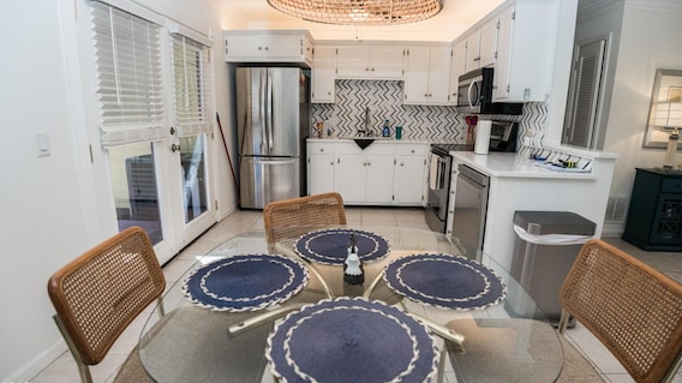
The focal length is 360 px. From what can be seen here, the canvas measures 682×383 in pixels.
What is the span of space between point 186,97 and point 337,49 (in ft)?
7.39

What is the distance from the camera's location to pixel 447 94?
4.82 m

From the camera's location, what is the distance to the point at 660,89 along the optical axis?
3681 mm

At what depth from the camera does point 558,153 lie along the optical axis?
285 cm

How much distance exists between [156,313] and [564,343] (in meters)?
1.47

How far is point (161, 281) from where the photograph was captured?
140 cm

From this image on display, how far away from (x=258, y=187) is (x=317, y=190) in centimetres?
78

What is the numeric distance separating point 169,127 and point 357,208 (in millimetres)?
2646

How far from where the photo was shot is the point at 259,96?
435 centimetres

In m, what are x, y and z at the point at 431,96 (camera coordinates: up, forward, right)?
(1.28, 4.86, 1.22)

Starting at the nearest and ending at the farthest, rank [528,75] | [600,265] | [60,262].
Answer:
[600,265], [60,262], [528,75]

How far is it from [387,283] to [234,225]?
126 inches

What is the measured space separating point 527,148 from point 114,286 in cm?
338

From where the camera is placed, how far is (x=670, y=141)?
351cm

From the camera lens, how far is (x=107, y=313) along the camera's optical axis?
1110 millimetres

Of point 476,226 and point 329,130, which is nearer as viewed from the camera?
point 476,226

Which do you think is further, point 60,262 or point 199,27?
point 199,27

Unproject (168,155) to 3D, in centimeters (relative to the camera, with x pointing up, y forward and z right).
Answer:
(31, 309, -147)

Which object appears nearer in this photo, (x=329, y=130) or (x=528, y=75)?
(x=528, y=75)

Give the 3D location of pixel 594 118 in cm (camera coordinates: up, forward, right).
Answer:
(80, 394, 277)

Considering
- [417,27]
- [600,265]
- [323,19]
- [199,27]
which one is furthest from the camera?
[417,27]

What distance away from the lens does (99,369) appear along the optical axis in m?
1.83

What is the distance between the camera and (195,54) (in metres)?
3.54
